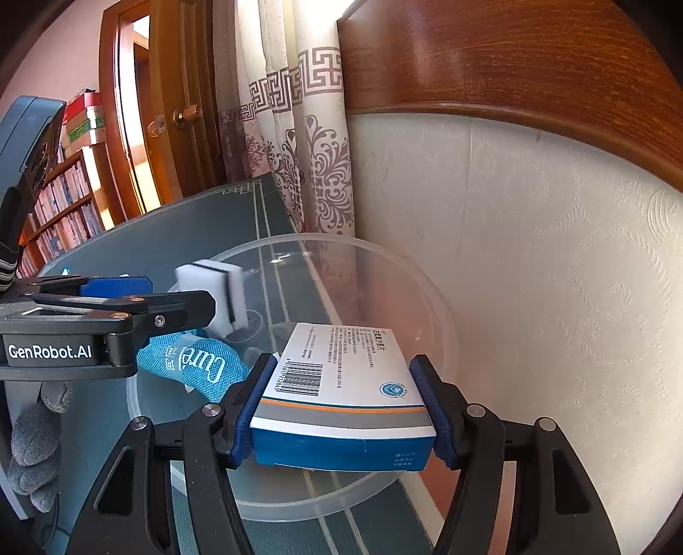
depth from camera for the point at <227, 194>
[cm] 46.9 cm
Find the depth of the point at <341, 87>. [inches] 7.5 in
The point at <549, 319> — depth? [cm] 8.3 cm
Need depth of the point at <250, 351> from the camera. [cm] 18.2 cm
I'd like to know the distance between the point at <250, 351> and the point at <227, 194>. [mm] 406 mm
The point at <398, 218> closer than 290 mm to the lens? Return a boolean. true
